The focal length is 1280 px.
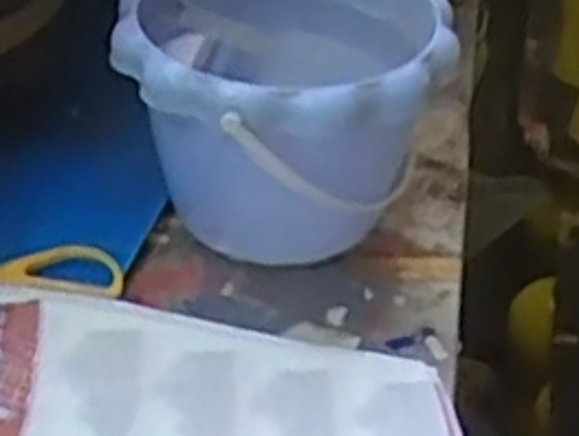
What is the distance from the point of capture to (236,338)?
56.7 centimetres

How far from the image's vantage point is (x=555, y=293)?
1200 mm

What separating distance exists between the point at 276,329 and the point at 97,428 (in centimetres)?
10.0

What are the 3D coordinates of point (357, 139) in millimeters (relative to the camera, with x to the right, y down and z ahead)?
(29, -34, 553)

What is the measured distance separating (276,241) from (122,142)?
0.417 feet

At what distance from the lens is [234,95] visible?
0.537 metres

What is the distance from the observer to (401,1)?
25.18 inches

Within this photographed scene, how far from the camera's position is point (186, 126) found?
1.885ft

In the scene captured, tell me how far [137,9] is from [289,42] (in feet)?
0.433

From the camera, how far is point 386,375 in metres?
0.562

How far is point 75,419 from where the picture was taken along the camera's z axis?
20.96 inches

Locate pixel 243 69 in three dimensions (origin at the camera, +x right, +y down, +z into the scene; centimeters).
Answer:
(-2.5, -7.9, 68.0)

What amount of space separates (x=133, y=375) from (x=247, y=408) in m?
0.052

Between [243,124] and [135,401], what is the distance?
126 millimetres

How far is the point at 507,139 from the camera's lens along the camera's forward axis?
1414mm

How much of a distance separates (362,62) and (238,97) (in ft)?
0.511

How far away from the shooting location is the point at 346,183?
0.565 m

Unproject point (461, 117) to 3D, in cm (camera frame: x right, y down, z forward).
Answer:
(10.1, -5.9, 75.9)
